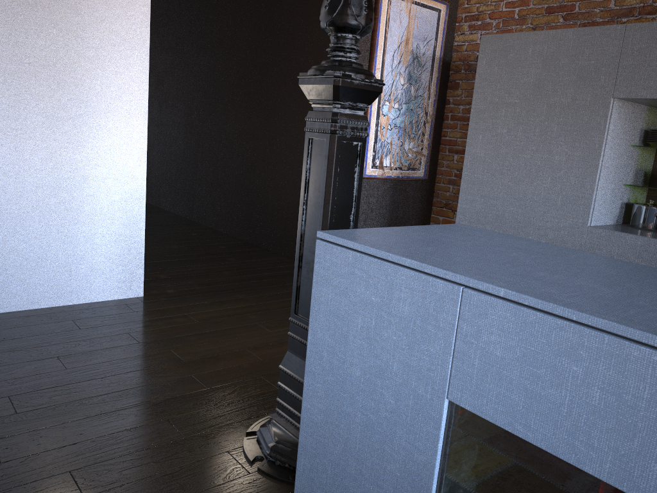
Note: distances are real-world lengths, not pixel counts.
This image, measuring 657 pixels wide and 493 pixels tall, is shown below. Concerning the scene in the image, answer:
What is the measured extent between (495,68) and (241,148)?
101 inches

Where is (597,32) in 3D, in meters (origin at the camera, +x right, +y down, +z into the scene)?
(1.50, -1.21, 3.17)

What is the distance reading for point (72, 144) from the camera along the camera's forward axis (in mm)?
3069

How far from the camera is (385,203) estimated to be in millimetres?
4687

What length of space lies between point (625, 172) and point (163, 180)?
16.6ft

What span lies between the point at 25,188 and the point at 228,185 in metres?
2.73

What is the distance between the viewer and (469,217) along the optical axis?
3.91m

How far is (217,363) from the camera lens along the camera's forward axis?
2645 mm

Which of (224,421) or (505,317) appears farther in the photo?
(224,421)

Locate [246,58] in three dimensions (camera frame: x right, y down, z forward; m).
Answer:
(-0.76, -1.76, 5.23)

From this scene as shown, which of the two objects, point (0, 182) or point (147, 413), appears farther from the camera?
point (0, 182)

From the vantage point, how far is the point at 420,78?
179 inches

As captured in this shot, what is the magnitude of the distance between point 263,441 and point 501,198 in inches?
95.2

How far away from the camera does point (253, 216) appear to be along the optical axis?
5293 mm

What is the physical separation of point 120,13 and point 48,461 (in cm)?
234

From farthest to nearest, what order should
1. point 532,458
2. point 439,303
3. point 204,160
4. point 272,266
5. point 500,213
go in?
point 204,160 → point 272,266 → point 500,213 → point 439,303 → point 532,458

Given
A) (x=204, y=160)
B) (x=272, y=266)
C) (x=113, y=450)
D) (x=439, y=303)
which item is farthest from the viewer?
(x=204, y=160)

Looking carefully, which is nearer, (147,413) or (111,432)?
(111,432)

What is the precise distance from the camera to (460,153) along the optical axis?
4792 mm

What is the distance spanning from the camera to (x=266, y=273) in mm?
4334

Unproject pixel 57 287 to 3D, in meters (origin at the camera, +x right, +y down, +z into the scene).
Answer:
(-1.52, 0.21, 3.18)

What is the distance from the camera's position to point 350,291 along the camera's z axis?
1422 mm

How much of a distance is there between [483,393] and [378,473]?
0.41 metres
